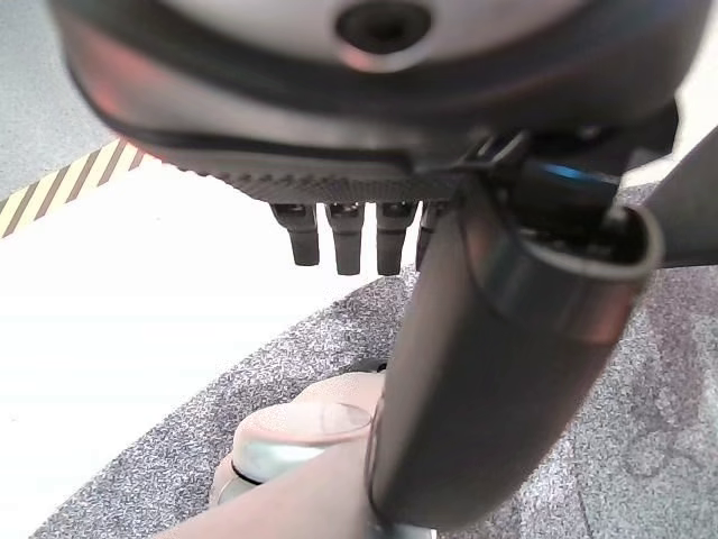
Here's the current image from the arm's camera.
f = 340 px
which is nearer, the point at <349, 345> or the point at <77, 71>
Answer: The point at <77, 71>.
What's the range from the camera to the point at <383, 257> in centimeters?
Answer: Approx. 17 centimeters.
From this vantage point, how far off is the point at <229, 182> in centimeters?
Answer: Approx. 7 centimeters.
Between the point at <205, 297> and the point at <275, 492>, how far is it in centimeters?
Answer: Approx. 47 centimeters.
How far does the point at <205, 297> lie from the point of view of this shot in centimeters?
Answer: Approx. 51 centimeters.
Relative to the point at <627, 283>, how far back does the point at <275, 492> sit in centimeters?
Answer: Approx. 5 centimeters.
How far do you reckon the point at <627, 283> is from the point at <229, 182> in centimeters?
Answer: Approx. 7 centimeters.
